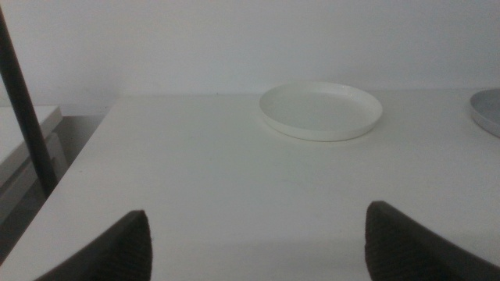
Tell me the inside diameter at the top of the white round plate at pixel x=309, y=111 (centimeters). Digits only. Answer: 17.2
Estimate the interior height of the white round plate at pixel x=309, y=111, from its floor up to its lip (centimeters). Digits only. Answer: 1.7
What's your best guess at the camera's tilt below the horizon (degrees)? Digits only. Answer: 29
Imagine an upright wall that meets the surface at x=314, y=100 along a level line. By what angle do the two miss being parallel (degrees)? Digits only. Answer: 87
